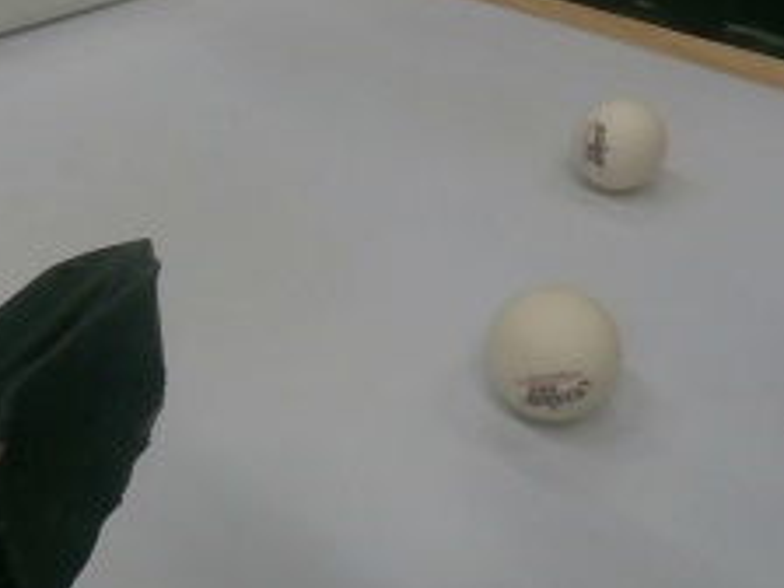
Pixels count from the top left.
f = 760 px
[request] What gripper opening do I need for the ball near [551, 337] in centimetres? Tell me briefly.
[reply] Approximately 3.7 cm.
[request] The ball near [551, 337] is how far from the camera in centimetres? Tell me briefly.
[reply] Roughly 21.6 cm from the viewpoint.
